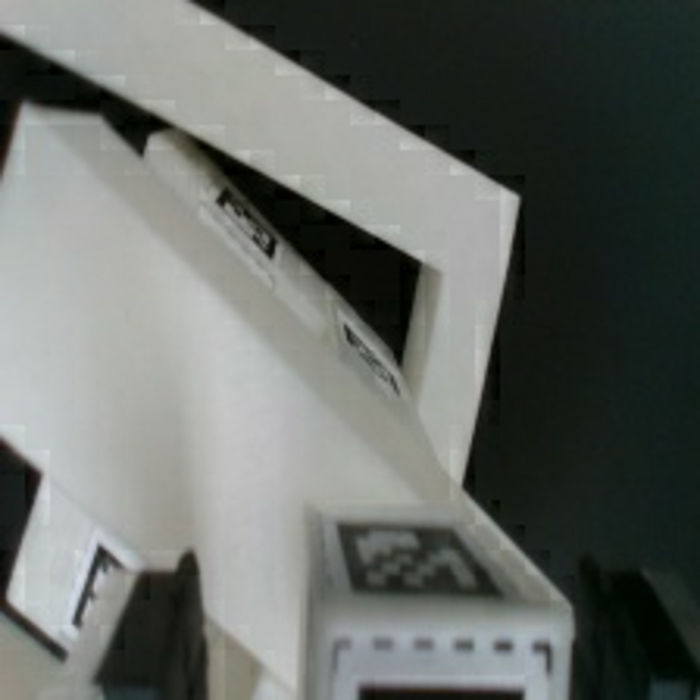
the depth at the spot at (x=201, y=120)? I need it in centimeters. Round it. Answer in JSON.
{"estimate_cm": 15}

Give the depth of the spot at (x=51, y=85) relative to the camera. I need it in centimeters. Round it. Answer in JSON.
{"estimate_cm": 17}

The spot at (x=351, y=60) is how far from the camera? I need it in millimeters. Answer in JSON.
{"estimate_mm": 178}

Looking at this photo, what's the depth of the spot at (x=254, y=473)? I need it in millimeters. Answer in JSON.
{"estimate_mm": 92}

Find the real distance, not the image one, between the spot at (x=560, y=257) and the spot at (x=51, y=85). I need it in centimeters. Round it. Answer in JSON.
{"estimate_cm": 19}

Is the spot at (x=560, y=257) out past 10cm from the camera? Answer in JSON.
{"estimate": true}

